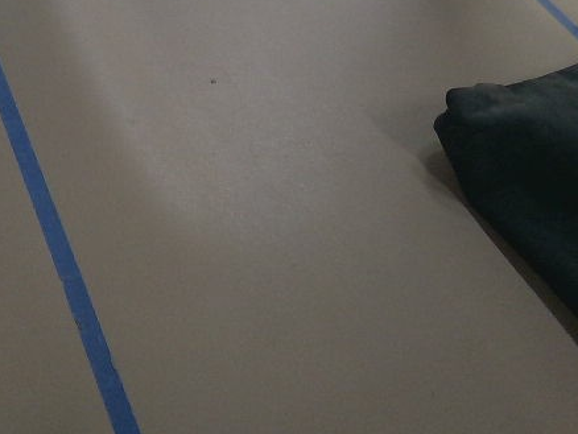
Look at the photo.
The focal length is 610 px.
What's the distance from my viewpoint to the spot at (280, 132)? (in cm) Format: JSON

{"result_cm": 36.7}

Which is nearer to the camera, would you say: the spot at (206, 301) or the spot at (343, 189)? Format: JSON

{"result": "spot at (206, 301)"}

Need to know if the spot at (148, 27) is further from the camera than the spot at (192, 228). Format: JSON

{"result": true}

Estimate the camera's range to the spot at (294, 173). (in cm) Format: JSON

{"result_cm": 35.2}

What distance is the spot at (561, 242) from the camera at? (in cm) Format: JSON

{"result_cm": 35.2}

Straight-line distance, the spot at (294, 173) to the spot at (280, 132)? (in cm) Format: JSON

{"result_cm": 3.1}

